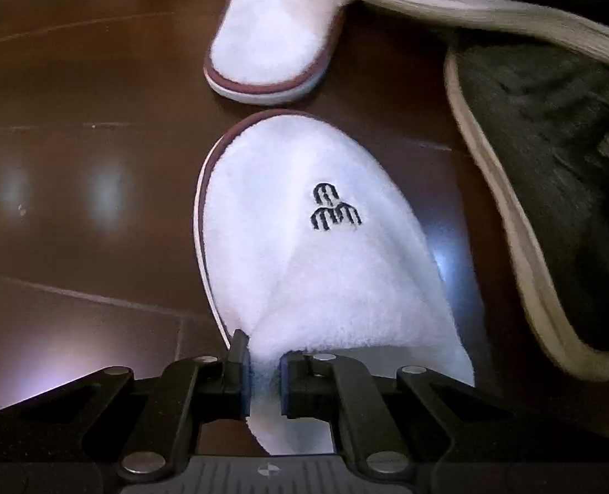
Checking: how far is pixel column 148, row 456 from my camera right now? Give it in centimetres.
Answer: 6.0 cm
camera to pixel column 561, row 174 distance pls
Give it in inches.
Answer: 6.7 in
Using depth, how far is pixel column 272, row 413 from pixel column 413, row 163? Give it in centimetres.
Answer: 15.2 cm
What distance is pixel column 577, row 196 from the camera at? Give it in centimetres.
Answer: 16.3 cm
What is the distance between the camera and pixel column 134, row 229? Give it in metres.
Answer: 0.205 m
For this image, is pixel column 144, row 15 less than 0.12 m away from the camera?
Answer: no
